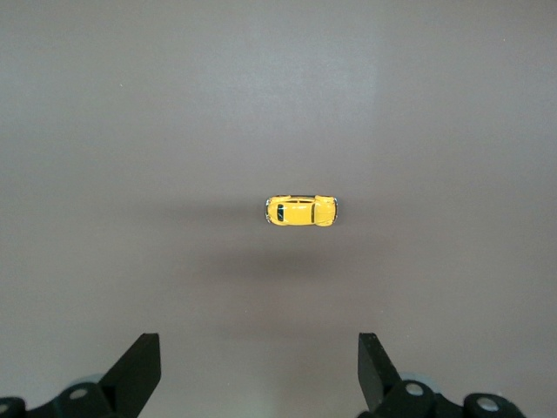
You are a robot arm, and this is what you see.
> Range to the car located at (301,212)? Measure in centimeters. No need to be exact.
approximately 51 cm
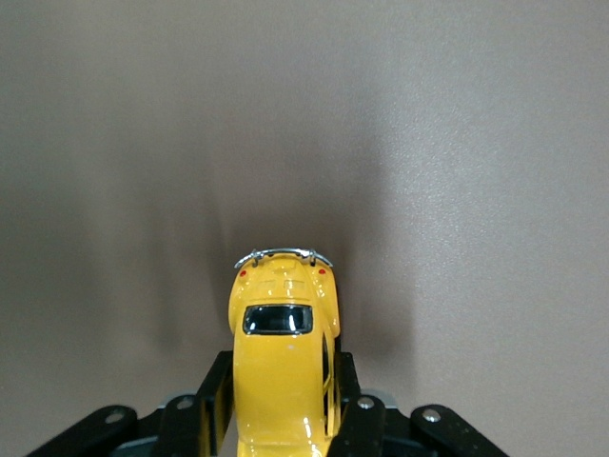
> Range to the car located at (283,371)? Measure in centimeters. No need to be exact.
approximately 13 cm
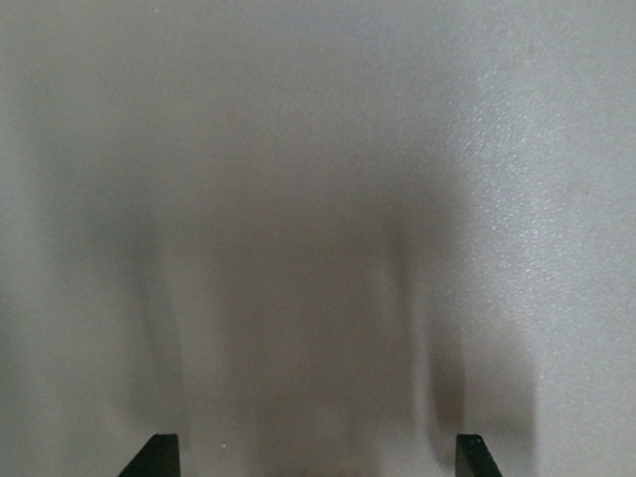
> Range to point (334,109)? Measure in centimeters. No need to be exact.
approximately 14 cm
